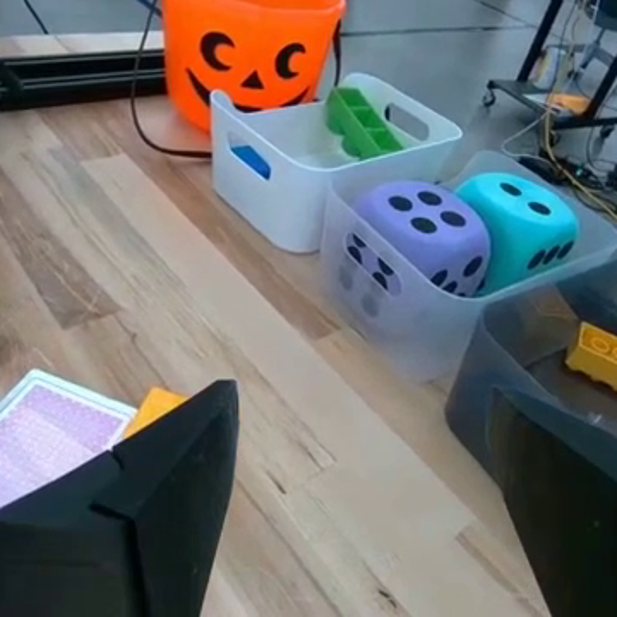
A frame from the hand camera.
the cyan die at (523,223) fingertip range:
32 centimetres
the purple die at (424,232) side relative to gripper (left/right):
Right
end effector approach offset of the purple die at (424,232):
25 centimetres
